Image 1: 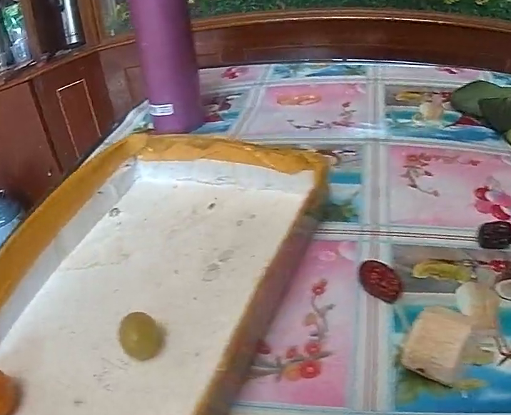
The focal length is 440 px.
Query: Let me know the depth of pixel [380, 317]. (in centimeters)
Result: About 23.6 cm
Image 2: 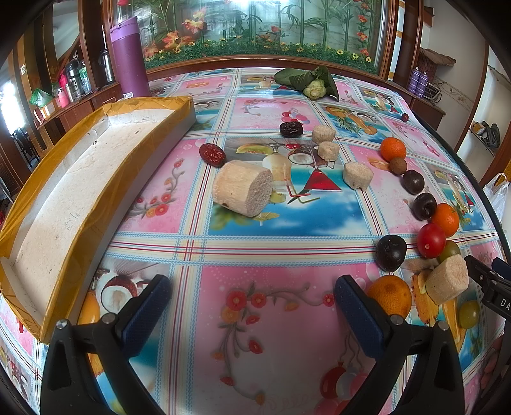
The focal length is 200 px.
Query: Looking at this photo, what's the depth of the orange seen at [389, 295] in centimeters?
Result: About 7.9 cm
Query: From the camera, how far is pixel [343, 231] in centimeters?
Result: About 13.5 cm
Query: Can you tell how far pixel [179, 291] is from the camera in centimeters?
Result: About 10.9 cm
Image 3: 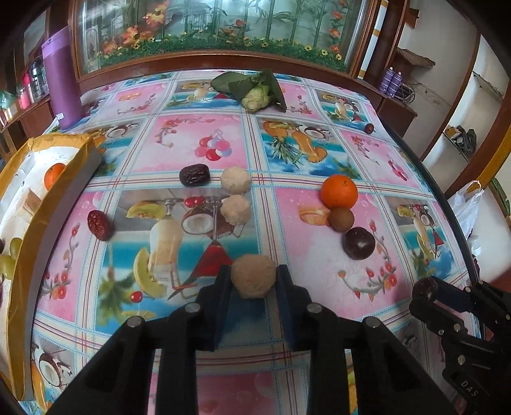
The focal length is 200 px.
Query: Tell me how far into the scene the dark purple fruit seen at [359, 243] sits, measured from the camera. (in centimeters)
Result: About 13.8 cm
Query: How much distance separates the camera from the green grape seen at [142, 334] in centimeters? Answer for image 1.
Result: About 22.7 cm
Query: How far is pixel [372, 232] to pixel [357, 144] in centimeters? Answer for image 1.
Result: About 13.8 cm
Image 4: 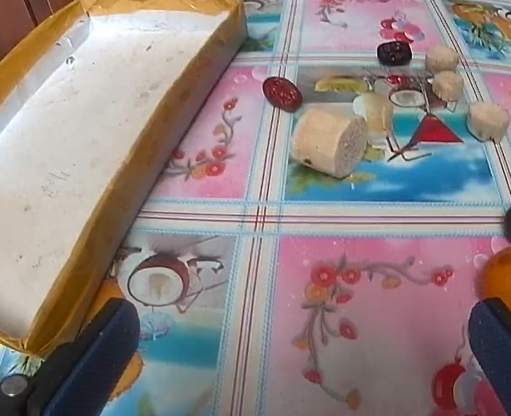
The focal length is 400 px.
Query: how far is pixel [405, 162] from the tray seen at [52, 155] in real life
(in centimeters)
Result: About 24.3 cm
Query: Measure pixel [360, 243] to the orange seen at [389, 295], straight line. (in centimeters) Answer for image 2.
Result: About 5.5 cm
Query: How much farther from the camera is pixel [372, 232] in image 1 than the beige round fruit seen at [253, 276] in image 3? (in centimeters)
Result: 18.6 cm
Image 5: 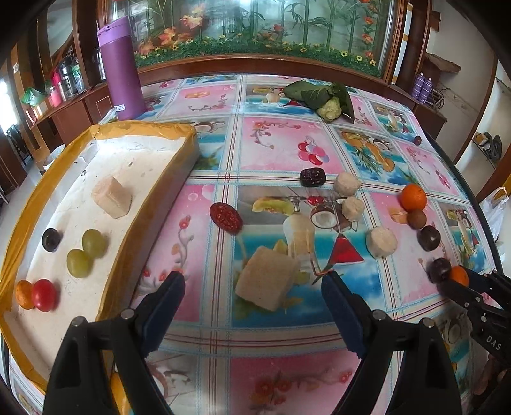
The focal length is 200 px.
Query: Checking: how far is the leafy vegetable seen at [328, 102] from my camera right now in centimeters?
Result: About 26.1 cm
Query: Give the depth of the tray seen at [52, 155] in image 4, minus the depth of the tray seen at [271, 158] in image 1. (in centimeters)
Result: -6.8 cm
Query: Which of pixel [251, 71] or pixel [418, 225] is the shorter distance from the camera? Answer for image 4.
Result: Pixel [418, 225]
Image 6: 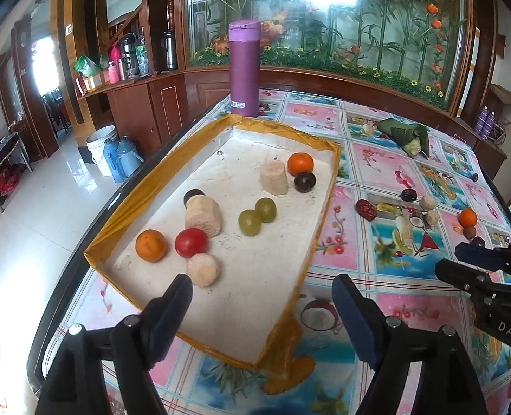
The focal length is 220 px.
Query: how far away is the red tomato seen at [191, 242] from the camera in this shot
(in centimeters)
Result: About 18.8 cm
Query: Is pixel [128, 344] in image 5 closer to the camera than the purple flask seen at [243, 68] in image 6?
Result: Yes
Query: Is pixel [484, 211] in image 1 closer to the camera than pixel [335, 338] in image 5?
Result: No
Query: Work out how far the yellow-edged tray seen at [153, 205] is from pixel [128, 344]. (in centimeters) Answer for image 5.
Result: About 10.3 cm
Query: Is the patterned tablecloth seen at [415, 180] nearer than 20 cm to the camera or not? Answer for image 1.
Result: No
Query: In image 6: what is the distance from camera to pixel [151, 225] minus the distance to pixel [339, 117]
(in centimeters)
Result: About -22.5 cm
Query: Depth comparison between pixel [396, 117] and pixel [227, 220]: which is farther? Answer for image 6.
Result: Pixel [396, 117]
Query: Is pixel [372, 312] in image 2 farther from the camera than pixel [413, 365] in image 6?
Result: No
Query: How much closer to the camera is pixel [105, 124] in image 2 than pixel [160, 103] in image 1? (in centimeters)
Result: 24.3 cm
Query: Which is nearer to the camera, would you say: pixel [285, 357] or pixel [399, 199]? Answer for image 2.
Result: Pixel [285, 357]
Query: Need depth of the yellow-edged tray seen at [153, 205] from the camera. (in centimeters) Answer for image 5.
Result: About 13.1 cm
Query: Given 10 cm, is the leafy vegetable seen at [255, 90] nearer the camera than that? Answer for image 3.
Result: No
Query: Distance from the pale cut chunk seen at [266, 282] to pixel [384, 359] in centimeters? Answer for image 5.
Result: About 7.5 cm
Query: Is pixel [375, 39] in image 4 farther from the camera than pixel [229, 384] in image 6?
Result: Yes
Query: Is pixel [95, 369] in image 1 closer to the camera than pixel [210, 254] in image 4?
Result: No
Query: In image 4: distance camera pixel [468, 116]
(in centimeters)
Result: About 22.0 cm
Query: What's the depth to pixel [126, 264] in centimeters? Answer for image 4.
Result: About 20.2 cm
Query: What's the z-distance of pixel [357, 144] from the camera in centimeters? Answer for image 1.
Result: About 41.1 cm
